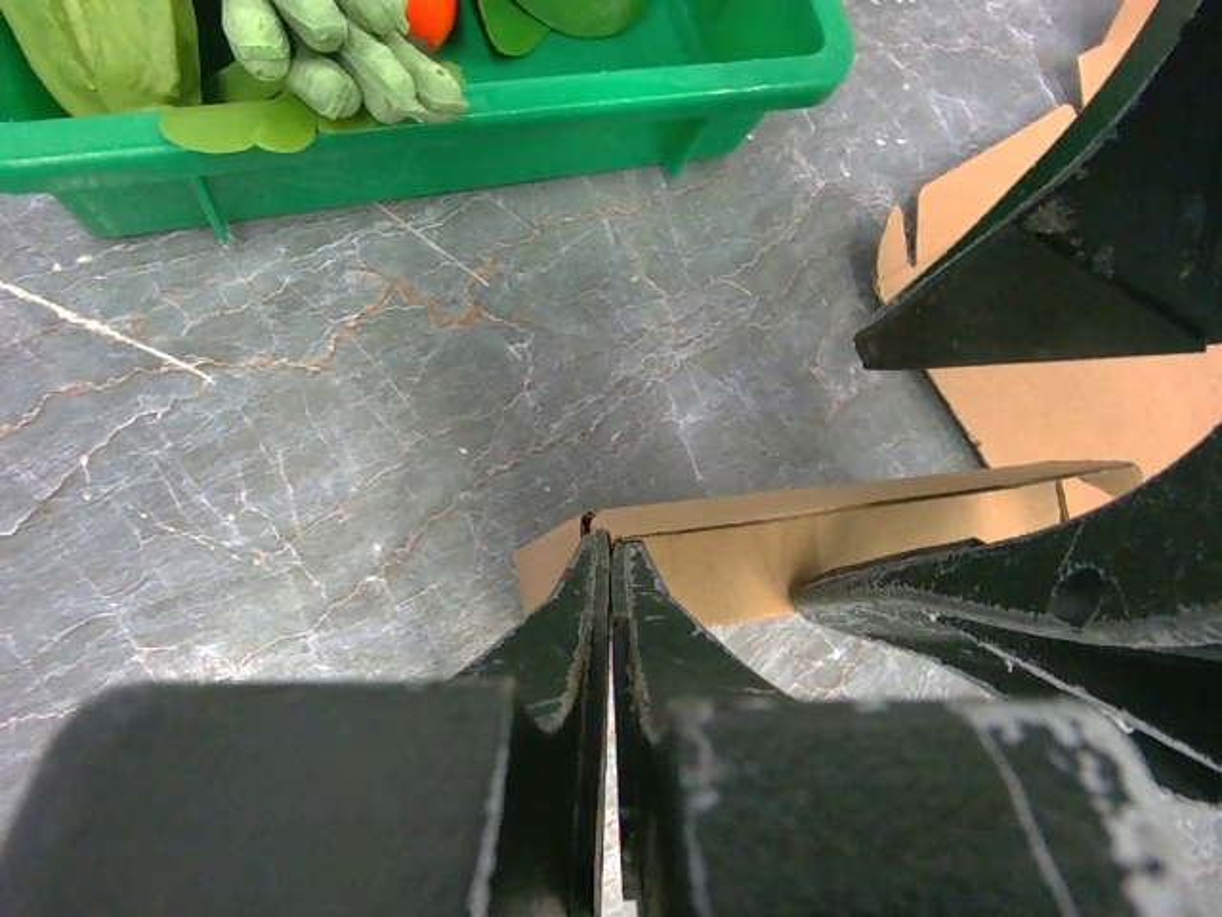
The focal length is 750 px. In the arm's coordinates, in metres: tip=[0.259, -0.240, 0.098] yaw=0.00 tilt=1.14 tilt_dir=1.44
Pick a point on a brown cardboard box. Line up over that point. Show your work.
Brown cardboard box: at (732, 554)
Going straight down, the gripper lands at: (533, 593)
Offset right in the picture ≈ 0.027 m
Offset up in the picture ≈ 0.002 m
Picture right, in the arm's axes = (cos(yaw), sin(yaw)) = (cos(0.00), sin(0.00)) = (1.000, 0.000)
Picture up, in the arm's axes = (-sin(yaw), cos(yaw)) = (0.000, 1.000)
Move = offset right × picture right + offset up × picture up = 0.027 × (1.000, 0.000) + 0.002 × (0.000, 1.000) = (0.027, 0.002) m
New position = tip + move = (0.259, -0.240) + (0.027, 0.002) = (0.286, -0.238) m
Distance to move = √(0.027² + 0.002²) = 0.027 m
Lined up to begin with (within 0.02 m)? 0.027 ≥ 0.02, so no
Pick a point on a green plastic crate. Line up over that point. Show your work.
Green plastic crate: at (669, 94)
Going straight down, the gripper lands at: (533, 593)
Offset right in the picture ≈ 0.024 m
Offset up in the picture ≈ 0.135 m
Picture right, in the arm's axes = (cos(yaw), sin(yaw)) = (cos(0.00), sin(0.00)) = (1.000, 0.000)
Picture up, in the arm's axes = (-sin(yaw), cos(yaw)) = (0.000, 1.000)
Move = offset right × picture right + offset up × picture up = 0.024 × (1.000, 0.000) + 0.135 × (0.000, 1.000) = (0.024, 0.135) m
New position = tip + move = (0.259, -0.240) + (0.024, 0.135) = (0.283, -0.105) m
Distance to move = √(0.024² + 0.135²) = 0.137 m
Lined up to begin with (within 0.02 m)? 0.137 ≥ 0.02, so no
